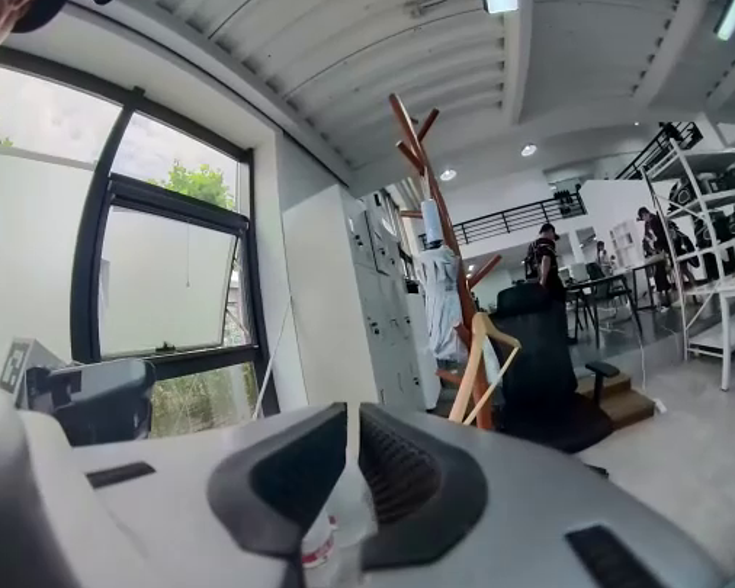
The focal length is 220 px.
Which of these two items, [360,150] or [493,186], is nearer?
[360,150]

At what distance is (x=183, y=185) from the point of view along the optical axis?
1012mm

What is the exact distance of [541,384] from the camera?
40.71 inches

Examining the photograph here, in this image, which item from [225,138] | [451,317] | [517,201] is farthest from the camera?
[517,201]

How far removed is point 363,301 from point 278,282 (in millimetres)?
561

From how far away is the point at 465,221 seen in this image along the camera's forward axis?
20.047 ft

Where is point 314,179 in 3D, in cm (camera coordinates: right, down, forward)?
(-47.5, -105.3, 183.4)

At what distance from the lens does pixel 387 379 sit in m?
1.08

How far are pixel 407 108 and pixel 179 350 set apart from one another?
2.65 metres

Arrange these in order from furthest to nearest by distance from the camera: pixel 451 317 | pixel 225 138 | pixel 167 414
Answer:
pixel 225 138
pixel 167 414
pixel 451 317

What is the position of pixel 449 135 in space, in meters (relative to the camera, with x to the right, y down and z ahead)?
(0.885, -1.668, 1.967)

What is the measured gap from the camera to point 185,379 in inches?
41.13

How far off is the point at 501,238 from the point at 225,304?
7.18 meters

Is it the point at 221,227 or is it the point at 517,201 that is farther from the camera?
the point at 517,201

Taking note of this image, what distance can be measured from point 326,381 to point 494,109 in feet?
9.51

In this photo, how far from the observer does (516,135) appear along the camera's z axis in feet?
5.90

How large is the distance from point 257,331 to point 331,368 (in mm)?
559

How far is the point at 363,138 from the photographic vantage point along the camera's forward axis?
6.514ft

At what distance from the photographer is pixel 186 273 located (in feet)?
3.54

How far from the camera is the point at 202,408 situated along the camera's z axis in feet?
3.65

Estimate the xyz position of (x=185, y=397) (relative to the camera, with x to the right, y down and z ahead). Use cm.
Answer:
(-111.4, 64.0, 102.3)

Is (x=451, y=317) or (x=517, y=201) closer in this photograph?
(x=451, y=317)

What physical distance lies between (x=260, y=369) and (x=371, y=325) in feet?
2.57
